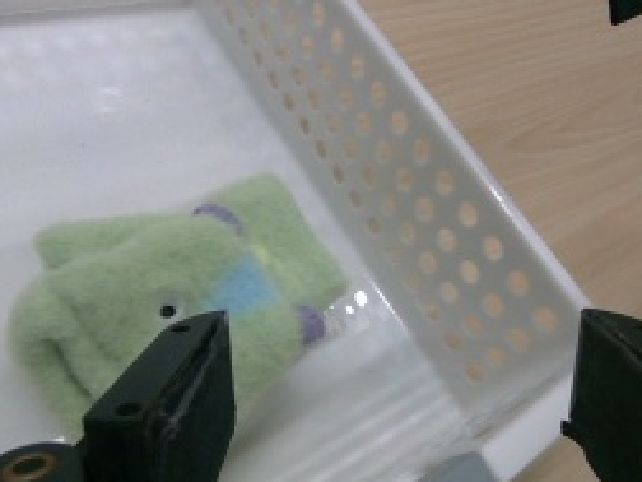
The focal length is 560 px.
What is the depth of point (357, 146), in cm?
23.3
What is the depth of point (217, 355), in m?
0.090
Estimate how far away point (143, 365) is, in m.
0.080
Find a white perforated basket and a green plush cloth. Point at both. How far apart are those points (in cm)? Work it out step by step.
White perforated basket: pixel (19, 121), depth ≈ 23.4 cm
Green plush cloth: pixel (141, 271), depth ≈ 16.0 cm
Gap across the image ≈ 10.7 cm
Depth gap = 23.4 - 16.0 = 7.4 cm
Total distance = √(gap across the image² + depth gap²) = √(10.7² + 7.4²) = 13.0 cm
